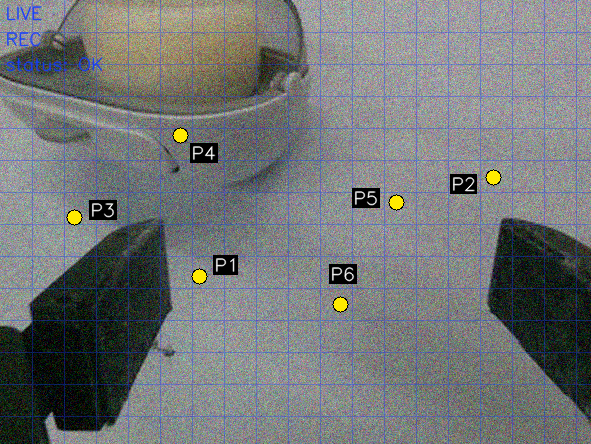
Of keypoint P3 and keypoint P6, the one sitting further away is keypoint P3.
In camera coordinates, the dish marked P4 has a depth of 0.134 m.
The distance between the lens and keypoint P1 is 0.167 m.
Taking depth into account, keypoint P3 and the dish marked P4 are 0.097 m apart.
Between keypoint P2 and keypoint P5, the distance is 0.039 m.
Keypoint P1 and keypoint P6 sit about 0.058 m from each other.
